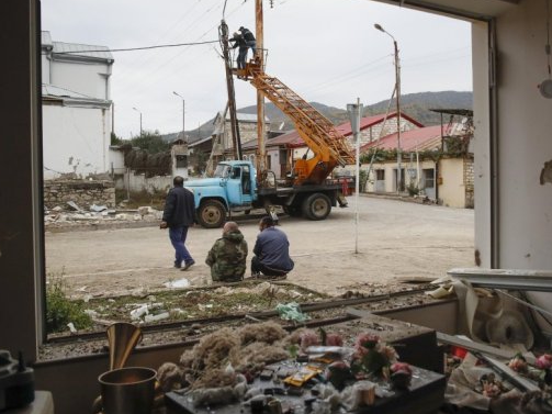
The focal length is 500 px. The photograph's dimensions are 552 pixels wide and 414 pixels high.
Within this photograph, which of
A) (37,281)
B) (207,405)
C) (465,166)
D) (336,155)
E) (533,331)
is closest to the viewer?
(207,405)

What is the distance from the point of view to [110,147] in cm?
2112

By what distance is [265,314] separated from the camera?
380cm

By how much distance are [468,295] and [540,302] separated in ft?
2.28

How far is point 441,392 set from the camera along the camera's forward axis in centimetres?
231

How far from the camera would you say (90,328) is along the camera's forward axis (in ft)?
12.9

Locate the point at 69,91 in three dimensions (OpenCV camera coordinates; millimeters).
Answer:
(-7776, -4349, 19222)

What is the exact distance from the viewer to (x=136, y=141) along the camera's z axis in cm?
3010

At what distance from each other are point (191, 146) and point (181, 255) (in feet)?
104

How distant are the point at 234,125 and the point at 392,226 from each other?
6.49m

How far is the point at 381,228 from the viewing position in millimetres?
13934

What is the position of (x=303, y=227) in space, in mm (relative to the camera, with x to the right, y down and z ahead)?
(785, 593, 14261)

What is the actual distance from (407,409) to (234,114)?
15763 mm

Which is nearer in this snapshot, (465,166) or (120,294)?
(120,294)

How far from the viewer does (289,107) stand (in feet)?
51.5

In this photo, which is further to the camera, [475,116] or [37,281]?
[475,116]

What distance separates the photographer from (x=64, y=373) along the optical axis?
279cm

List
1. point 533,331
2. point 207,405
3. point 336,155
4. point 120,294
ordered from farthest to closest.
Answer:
1. point 336,155
2. point 120,294
3. point 533,331
4. point 207,405

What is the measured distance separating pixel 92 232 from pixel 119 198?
615 cm

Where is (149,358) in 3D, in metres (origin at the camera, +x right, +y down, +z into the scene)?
(-0.75, 0.91, 3.03)

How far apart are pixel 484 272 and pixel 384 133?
97.4ft

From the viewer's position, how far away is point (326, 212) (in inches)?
627
